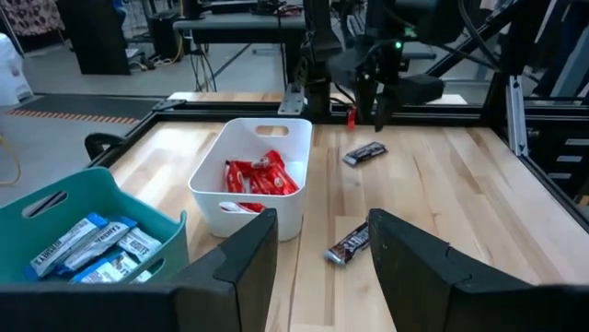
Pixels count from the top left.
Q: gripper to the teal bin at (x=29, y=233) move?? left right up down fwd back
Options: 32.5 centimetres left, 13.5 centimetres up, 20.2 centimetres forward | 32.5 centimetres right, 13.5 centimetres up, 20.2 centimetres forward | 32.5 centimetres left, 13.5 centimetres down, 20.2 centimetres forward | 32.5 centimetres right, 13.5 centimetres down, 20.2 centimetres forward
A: 32.5 centimetres left, 13.5 centimetres down, 20.2 centimetres forward
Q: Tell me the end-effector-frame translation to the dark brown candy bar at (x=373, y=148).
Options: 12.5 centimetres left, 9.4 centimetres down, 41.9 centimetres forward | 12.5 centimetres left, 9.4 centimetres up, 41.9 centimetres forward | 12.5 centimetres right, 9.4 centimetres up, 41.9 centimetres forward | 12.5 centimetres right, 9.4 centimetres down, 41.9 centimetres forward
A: 12.5 centimetres right, 9.4 centimetres down, 41.9 centimetres forward
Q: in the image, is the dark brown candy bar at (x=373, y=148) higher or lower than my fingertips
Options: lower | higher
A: higher
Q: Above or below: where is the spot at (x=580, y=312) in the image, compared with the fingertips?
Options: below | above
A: below
